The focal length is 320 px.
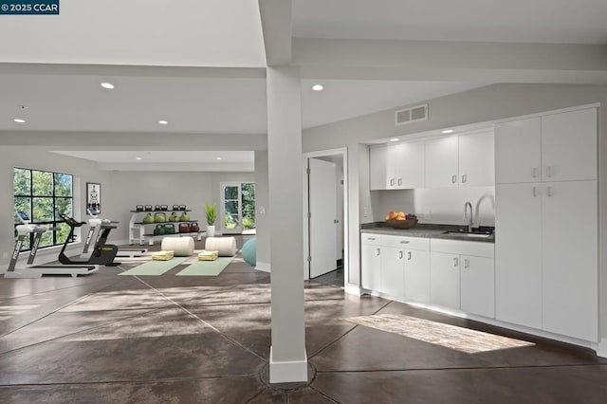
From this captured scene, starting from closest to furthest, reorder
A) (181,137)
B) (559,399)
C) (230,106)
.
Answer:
(559,399), (230,106), (181,137)

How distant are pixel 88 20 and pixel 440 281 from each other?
14.0 ft

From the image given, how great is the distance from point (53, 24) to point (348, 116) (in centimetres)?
336

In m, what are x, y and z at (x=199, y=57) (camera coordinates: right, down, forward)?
(-0.78, -1.09, 2.43)

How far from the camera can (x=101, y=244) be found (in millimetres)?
7277

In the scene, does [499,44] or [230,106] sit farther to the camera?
[230,106]

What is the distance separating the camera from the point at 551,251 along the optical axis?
10.0ft

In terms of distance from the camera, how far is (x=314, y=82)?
3359mm

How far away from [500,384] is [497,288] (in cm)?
125

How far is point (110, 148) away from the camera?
5.60 m

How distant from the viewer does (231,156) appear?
908cm

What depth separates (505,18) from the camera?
219 centimetres

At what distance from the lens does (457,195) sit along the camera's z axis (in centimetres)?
434

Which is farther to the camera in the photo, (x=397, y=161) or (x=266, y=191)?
(x=266, y=191)

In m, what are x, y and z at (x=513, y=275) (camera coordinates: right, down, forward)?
(2.15, 0.75, 3.29)

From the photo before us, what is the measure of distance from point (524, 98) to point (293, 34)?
244cm

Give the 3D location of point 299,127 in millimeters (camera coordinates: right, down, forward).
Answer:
(-33, -574, 2482)

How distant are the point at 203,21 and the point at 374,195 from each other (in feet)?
11.0

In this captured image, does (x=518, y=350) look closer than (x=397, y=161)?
Yes

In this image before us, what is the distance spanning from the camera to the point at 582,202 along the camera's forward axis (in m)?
2.90

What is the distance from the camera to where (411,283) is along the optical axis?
4.16m

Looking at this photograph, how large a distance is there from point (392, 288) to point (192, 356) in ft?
8.71

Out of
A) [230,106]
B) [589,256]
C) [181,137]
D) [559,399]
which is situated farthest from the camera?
[181,137]
